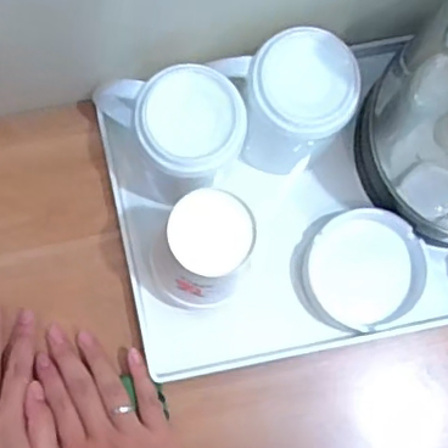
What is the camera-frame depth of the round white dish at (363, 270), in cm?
51.0
